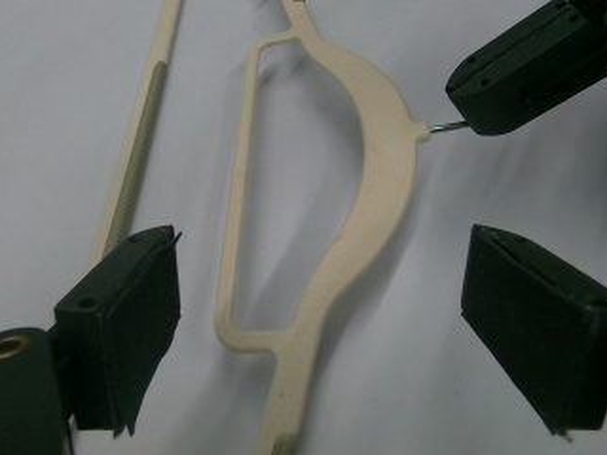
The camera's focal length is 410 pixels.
I want to know how far the spot at x=414, y=36 is from the camera.
23.5 centimeters
Which one is less deep in the scene, the spot at x=36, y=35 or the spot at x=4, y=194?
the spot at x=4, y=194
the depth at the spot at x=300, y=410?
13.1 centimeters
Estimate the camera's range to the spot at x=471, y=169.
18.9 centimeters
Find the distance between the spot at x=554, y=237 and the camera.
17.3 centimeters
The spot at x=594, y=256 is how far from the camera?
16.9 centimeters
